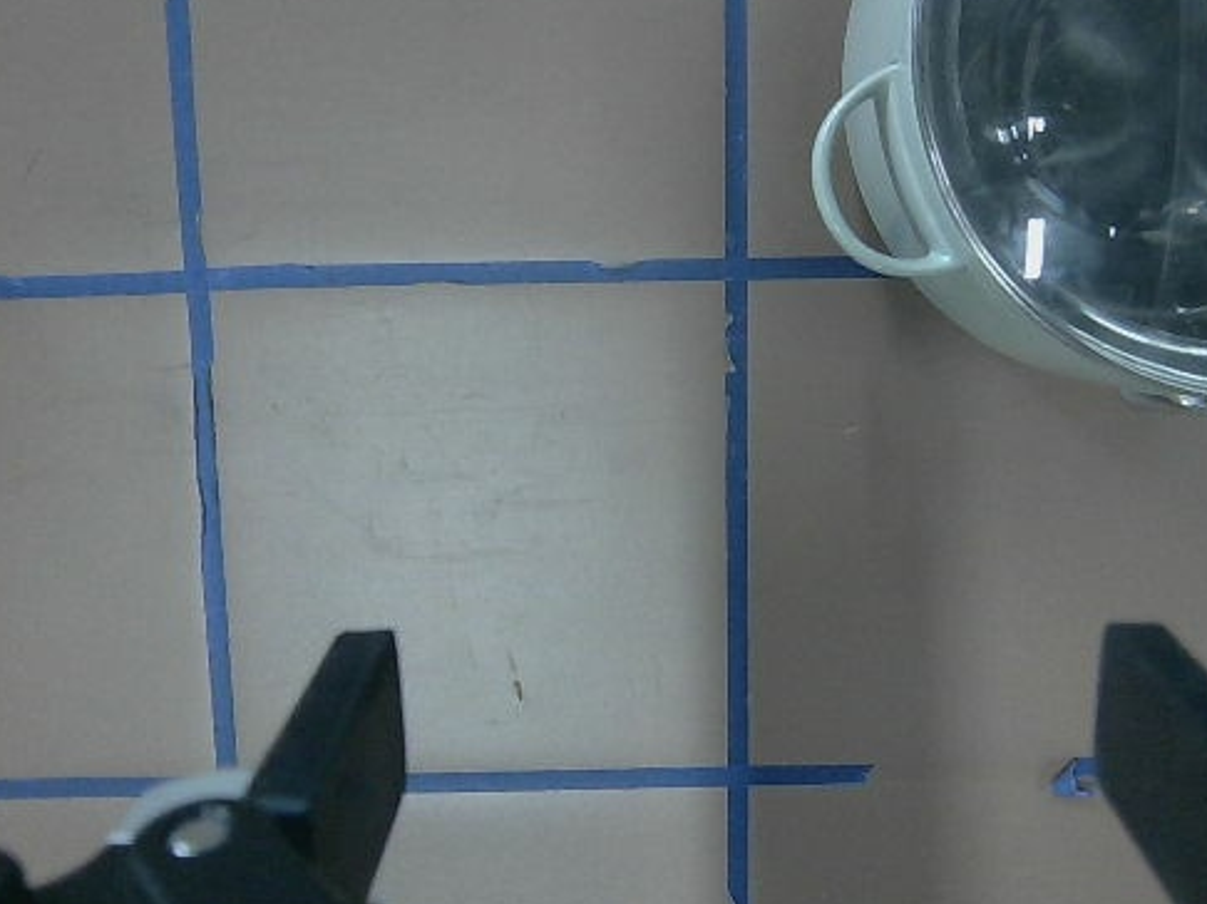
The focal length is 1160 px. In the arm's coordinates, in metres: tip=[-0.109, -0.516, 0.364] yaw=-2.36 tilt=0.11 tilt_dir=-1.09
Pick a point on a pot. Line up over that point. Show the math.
Pot: at (1136, 108)
Spot straight below the gripper: (682, 380)
Gap right in the image ≈ 0.181 m
Gap up in the image ≈ 0.112 m
Image right, in the arm's axes = (cos(yaw), sin(yaw)) = (cos(-2.36), sin(-2.36)) = (-0.710, -0.704)
Image up, in the arm's axes = (-sin(yaw), cos(yaw)) = (0.704, -0.710)
Move = gap right × image right + gap up × image up = 0.181 × (-0.710, -0.704) + 0.112 × (0.704, -0.710) = (-0.050, -0.207) m
Goal = tip + move = (-0.109, -0.516) + (-0.050, -0.207) = (-0.159, -0.723) m
Length of the move = √((-0.050)² + (-0.207)²) = 0.213 m
Lined up to begin with (within 0.02 m)? 0.213 ≥ 0.02, so no
